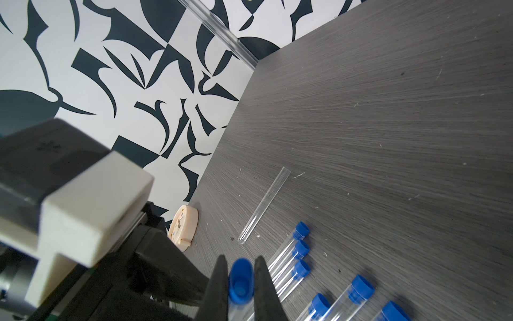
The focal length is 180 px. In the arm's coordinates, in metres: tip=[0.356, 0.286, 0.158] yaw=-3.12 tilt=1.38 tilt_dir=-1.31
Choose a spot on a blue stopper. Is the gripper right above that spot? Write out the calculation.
Blue stopper: pixel (241, 281)
Spot straight below the gripper: (248, 264)
Error right in the picture ≈ 0.011 m, ignoring height (the point only appears left of the landing spot because of the viewpoint)
Error up in the picture ≈ -0.011 m
Picture right, in the arm's axes = (cos(yaw), sin(yaw)) = (cos(-3.12), sin(-3.12)) = (-1.000, -0.022)
Picture up, in the arm's axes = (-sin(yaw), cos(yaw)) = (0.022, -1.000)
Move = error right × picture right + error up × picture up = 0.011 × (-1.000, -0.022) + (-0.011) × (0.022, -1.000) = (-0.011, 0.011) m
Goal = tip + move = (0.356, 0.286) + (-0.011, 0.011) = (0.345, 0.297) m
Distance to move = √((-0.011)² + 0.011²) = 0.016 m
Lined up (within 0.02 m)? 0.016 < 0.02, so yes
